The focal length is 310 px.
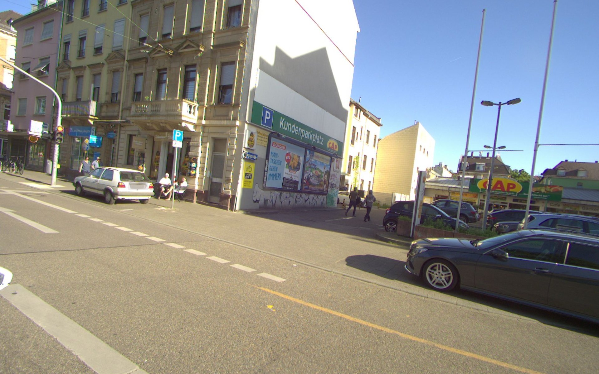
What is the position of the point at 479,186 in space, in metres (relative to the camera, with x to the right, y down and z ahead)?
(26.71, -1.23, 46.06)

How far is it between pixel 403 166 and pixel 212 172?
35601 mm

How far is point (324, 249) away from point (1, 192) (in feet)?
41.9

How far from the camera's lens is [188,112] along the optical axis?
50.5ft

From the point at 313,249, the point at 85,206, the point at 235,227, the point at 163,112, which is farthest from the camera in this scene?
the point at 163,112

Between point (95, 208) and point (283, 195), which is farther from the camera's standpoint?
point (283, 195)

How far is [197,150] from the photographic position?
620 inches

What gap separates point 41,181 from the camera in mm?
18210

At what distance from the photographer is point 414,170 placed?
4471cm

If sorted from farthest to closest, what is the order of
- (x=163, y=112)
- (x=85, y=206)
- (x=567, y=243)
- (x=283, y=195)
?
(x=283, y=195), (x=163, y=112), (x=85, y=206), (x=567, y=243)

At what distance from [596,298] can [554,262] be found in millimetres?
704

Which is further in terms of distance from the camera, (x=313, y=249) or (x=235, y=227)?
(x=235, y=227)

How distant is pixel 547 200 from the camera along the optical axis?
139 feet

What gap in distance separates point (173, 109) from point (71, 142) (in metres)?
13.4

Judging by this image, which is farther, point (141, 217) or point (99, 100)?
point (99, 100)

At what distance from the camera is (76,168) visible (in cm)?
2272

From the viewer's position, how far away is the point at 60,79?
24177 millimetres

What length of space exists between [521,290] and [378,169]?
42.9m

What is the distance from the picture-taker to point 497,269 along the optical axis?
5.74 metres

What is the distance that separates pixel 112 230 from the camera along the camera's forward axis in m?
7.79

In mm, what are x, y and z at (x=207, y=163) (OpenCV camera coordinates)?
(-4712, -1579, 15578)

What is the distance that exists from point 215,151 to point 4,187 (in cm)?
916

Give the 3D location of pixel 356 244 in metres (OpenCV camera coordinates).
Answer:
(1.81, 1.54, 10.10)
